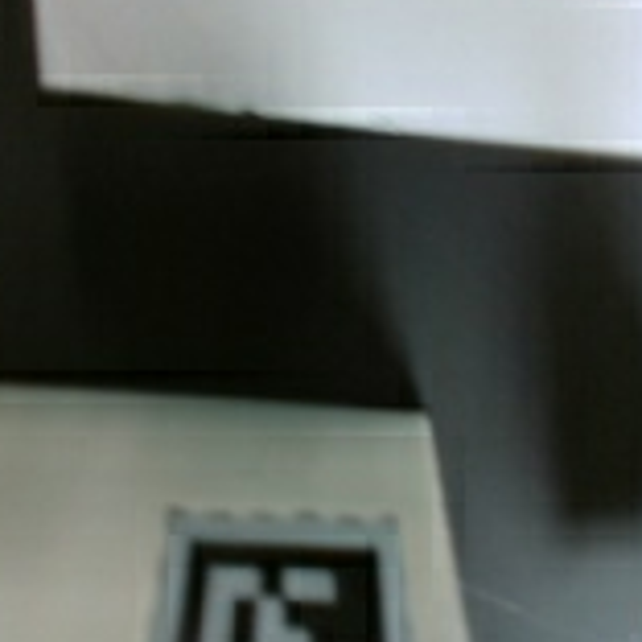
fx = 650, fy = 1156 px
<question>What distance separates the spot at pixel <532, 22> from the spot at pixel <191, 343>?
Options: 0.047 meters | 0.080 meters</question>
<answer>0.047 meters</answer>
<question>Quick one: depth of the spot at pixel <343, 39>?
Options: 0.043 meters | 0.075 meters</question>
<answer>0.075 meters</answer>
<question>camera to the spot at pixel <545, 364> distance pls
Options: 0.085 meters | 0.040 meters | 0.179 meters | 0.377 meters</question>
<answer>0.085 meters</answer>
